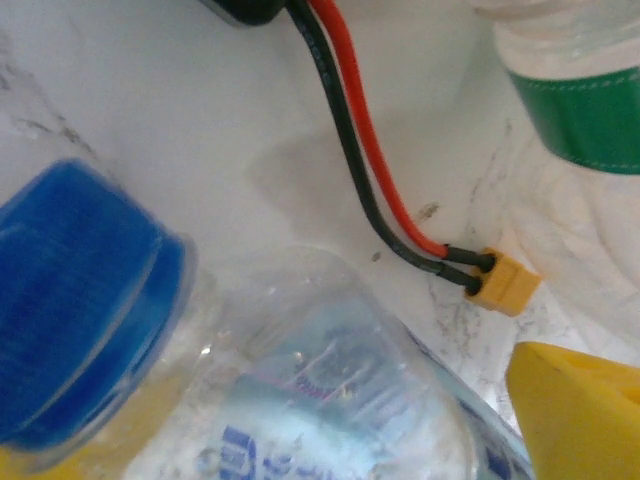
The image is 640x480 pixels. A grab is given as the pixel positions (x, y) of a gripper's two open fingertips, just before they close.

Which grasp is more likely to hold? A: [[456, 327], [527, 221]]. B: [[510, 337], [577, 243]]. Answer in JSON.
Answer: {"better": "A", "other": "misses"}

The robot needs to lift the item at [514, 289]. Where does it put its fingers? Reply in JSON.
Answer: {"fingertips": [[459, 334], [532, 215]]}

